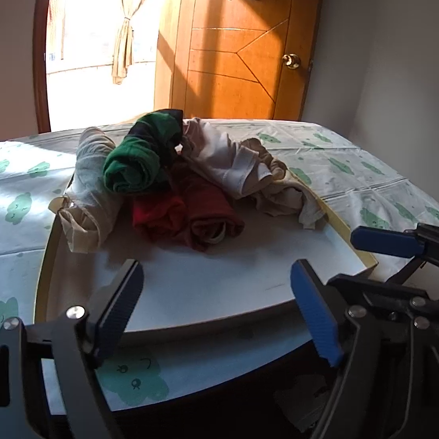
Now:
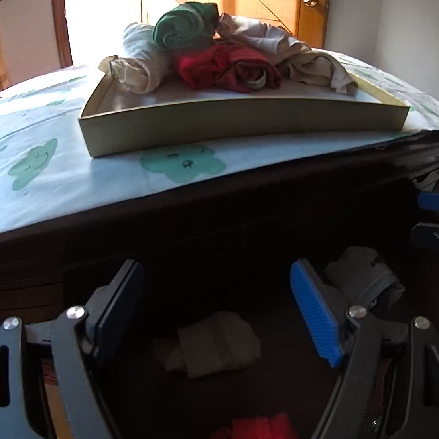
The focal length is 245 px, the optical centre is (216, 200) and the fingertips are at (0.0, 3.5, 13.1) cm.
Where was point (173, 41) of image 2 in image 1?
[125, 190]
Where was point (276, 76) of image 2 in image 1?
[237, 224]
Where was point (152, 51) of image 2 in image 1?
[103, 193]
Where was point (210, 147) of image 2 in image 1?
[156, 360]
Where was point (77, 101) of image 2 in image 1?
[34, 230]
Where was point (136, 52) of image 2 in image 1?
[87, 191]
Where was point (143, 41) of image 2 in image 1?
[95, 175]
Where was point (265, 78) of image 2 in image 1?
[225, 232]
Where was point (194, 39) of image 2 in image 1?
[147, 188]
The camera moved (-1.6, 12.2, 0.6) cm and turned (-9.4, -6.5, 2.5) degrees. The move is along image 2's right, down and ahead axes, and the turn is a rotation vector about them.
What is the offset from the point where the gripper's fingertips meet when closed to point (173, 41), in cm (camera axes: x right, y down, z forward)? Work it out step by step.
In image 1: (125, 190)
Lens distortion: too large to triangulate
Depth by eye ≈ 21.3 cm
Right of the camera ≈ -4.4 cm
Down from the camera ≈ -16.5 cm
From the fingertips = (right, down, depth) - fingertips = (-4.4, -16.5, 21.3) - (0.0, 3.5, 13.1) = (-4.4, -20.0, 8.2) cm
Is that point where the fingertips would close? no
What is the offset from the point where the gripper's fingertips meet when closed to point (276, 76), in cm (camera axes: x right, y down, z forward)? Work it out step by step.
In image 1: (237, 224)
Lens distortion: too large to triangulate
Depth by eye ≈ 24.4 cm
Right of the camera ≈ 6.7 cm
Down from the camera ≈ -14.0 cm
From the fingertips = (right, down, depth) - fingertips = (6.7, -14.0, 24.4) - (0.0, 3.5, 13.1) = (6.7, -17.5, 11.3) cm
Is that point where the fingertips would close? no
